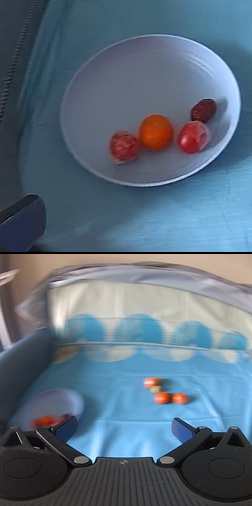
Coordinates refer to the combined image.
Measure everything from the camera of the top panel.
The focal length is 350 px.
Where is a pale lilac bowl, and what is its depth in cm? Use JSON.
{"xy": [87, 102], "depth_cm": 39.6}
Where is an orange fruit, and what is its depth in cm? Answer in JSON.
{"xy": [155, 133], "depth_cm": 35.2}
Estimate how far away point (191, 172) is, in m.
0.33
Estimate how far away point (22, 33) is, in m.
0.44
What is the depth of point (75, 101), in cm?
39.1
